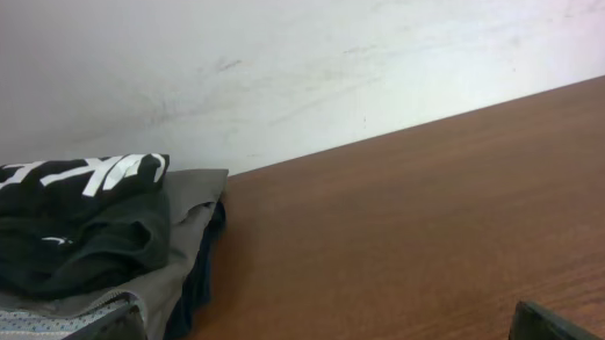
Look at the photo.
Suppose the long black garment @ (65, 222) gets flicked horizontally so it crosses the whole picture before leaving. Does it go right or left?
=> right
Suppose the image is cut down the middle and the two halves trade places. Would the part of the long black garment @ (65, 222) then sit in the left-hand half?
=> no
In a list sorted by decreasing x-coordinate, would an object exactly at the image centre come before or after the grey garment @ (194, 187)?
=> before
